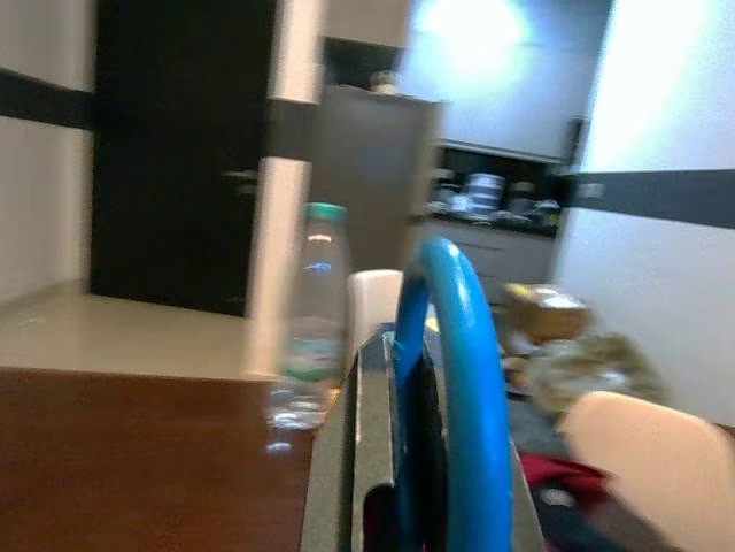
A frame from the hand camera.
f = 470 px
### Nearer to camera: the surface at (416, 400), or the surface at (606, 420)?
(A) the surface at (416, 400)
(B) the surface at (606, 420)
A

### What's the camera depth reading for the surface at (430, 427)?
(A) 7.5 cm
(B) 16.2 cm
A

### Estimate the distance between the camera and the surface at (441, 303).
(A) 13.5 cm
(B) 3.5 cm
(C) 6.9 cm
C

### I'd like the distance from the camera to the surface at (402, 395).
(A) 8.5 cm
(B) 4.2 cm
(C) 2.1 cm
(D) 1.1 cm
A

### The surface at (524, 527) is how far from the camera?
(A) 6.6 cm
(B) 21.8 cm
(C) 12.0 cm
(D) 3.6 cm
A

### please estimate depth for the surface at (289, 395)
(A) 117.2 cm
(B) 59.7 cm
B

### Checking: how far is the surface at (606, 420) from the surface at (416, 400)?
(A) 85.6 cm
(B) 720.0 cm
(C) 354.1 cm
(D) 174.2 cm
A

